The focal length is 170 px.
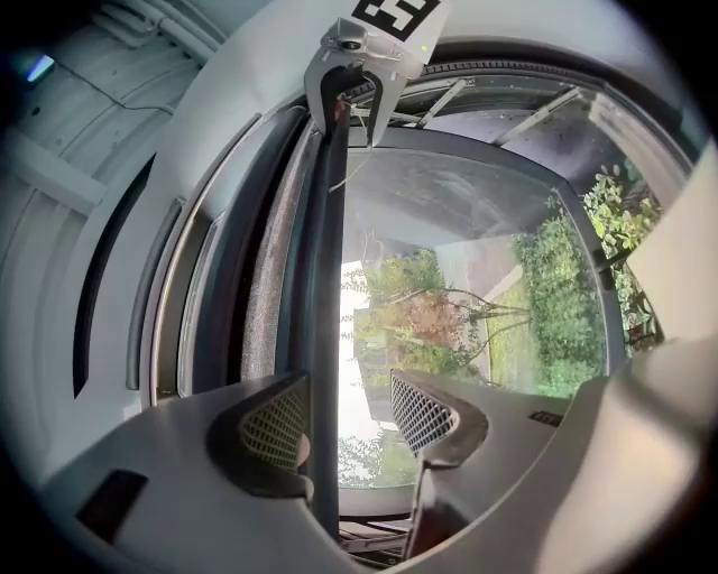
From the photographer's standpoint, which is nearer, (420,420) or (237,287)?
(420,420)

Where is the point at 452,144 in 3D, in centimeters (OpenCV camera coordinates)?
(23.1, -34.5, 30.9)

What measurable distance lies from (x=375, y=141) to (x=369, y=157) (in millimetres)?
44

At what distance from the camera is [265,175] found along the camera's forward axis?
0.180m

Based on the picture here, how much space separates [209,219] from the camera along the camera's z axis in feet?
1.934

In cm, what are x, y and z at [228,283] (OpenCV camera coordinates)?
(-12.0, -0.3, 13.7)

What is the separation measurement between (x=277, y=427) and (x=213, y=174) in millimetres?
342

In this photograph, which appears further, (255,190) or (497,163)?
(497,163)

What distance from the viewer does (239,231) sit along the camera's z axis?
152 millimetres

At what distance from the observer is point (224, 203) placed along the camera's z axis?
52.9 centimetres

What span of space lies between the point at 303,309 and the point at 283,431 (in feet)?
0.242

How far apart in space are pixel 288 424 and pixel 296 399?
1.4cm

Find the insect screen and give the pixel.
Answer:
(264, 293)

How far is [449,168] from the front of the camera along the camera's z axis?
1.237 ft

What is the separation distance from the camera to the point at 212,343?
118 millimetres

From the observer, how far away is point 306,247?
0.413ft

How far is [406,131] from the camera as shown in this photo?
0.982 feet

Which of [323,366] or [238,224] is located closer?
[323,366]
